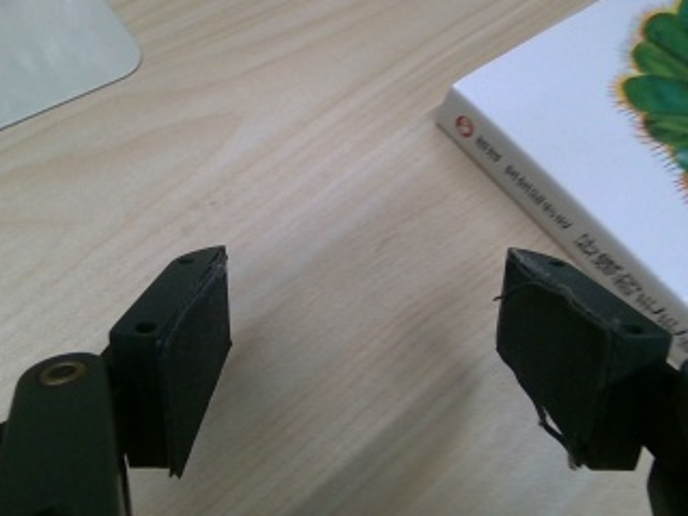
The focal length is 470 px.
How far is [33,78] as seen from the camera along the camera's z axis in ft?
0.458

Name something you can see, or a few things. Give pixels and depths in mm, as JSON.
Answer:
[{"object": "book", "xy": [613, 138], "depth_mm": 130}]

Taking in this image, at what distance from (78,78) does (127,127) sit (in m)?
0.026

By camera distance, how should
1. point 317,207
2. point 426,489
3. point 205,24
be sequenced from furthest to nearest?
1. point 205,24
2. point 317,207
3. point 426,489

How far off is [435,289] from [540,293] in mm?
43

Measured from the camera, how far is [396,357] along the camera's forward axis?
0.115 meters

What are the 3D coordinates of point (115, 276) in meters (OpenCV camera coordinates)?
(-0.058, 0.005, 0.116)

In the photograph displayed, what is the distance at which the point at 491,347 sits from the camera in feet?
0.389

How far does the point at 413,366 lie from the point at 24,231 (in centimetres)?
10.6

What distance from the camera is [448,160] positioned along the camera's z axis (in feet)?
0.466

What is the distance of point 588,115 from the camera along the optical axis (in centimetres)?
13.2

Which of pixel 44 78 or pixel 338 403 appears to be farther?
pixel 44 78

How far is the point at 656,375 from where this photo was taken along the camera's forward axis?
6.6 centimetres

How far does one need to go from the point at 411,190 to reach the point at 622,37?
0.274 ft

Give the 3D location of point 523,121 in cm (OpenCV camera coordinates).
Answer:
(4.9, -3.7, 13.0)

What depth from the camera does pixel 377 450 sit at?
0.346 ft

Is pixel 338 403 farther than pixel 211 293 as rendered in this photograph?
Yes

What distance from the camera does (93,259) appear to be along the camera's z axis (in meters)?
0.118
